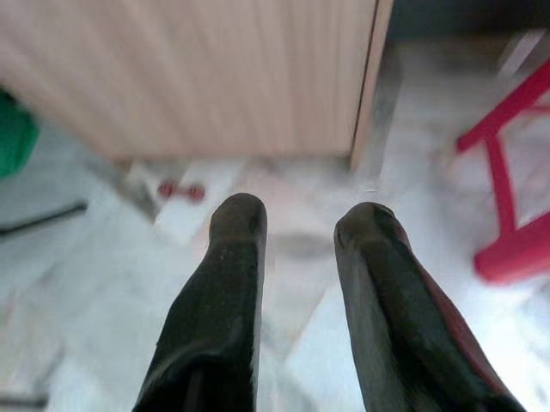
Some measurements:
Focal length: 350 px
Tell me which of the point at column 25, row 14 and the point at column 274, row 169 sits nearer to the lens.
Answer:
The point at column 25, row 14.
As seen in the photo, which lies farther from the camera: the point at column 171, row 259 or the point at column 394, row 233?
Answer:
The point at column 171, row 259.
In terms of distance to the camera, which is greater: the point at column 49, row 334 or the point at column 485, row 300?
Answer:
The point at column 49, row 334.
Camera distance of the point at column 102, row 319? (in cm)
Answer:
~76.7cm.
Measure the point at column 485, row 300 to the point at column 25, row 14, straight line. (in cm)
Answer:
~84.3cm.
